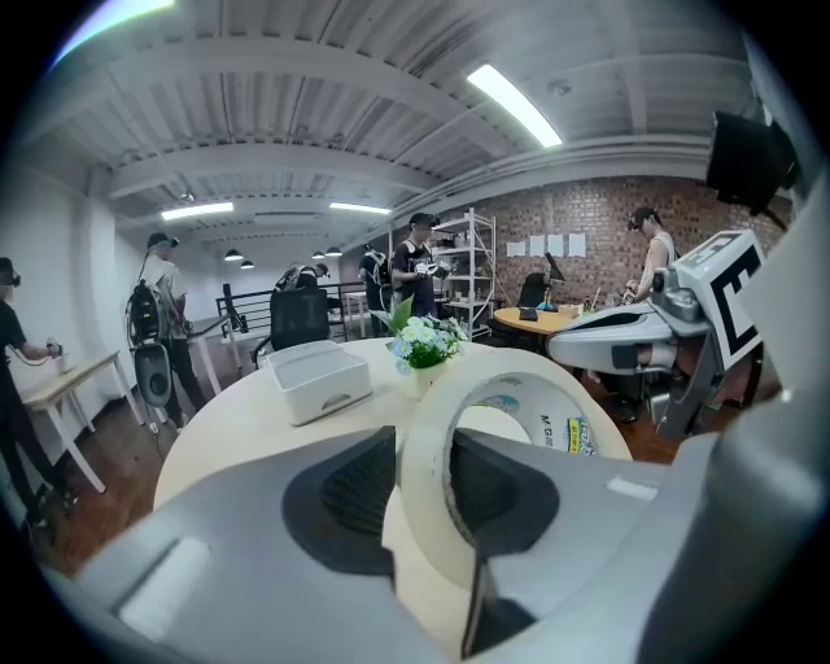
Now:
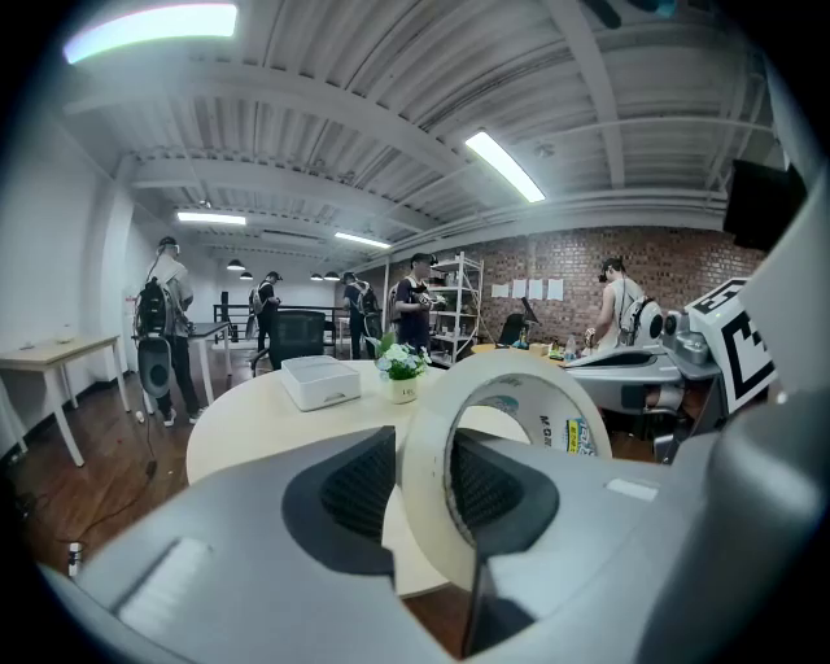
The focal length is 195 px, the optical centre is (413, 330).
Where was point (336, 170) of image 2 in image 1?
[322, 134]
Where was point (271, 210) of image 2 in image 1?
[259, 191]
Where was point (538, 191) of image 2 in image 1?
[554, 133]
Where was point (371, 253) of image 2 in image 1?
[372, 222]
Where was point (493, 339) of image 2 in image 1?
[512, 302]
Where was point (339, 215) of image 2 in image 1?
[332, 185]
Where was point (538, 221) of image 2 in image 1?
[553, 170]
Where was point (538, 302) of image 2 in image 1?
[559, 260]
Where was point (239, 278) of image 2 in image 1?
[239, 268]
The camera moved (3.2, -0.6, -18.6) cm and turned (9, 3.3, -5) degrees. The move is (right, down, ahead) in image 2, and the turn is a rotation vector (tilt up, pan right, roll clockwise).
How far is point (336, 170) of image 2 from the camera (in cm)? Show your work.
Match in image 1: (322, 134)
Lens distortion: too large to triangulate
Estimated depth: about 221.6 cm
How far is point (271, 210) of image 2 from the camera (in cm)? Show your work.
Match in image 1: (259, 191)
Lens distortion: too large to triangulate
Estimated depth: about 308.6 cm
